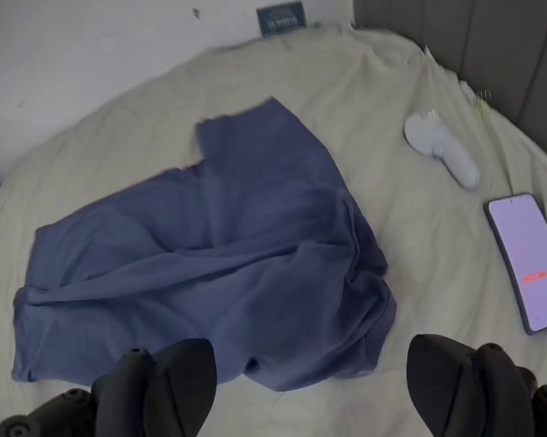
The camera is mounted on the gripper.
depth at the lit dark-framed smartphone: 6.7 in.
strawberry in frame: No.
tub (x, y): Not found.
